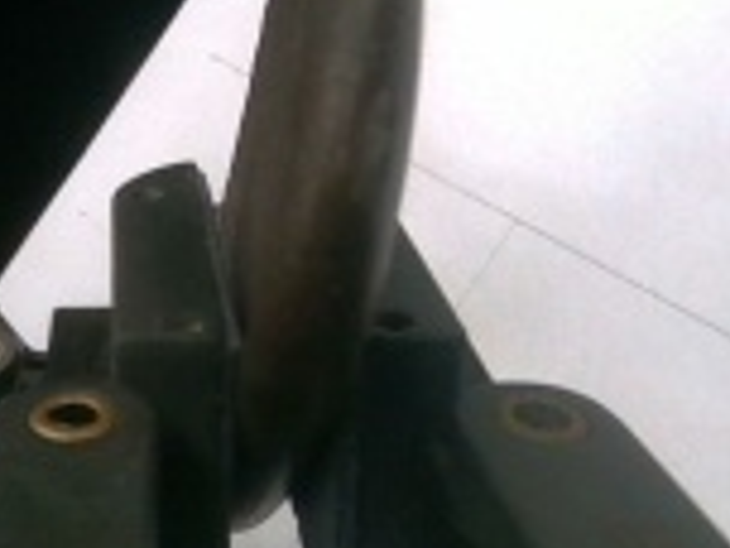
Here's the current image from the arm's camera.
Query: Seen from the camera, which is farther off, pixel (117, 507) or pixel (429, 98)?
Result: Pixel (429, 98).
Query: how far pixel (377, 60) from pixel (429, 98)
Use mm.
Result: 302 mm.
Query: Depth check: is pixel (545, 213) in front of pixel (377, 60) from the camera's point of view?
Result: No.
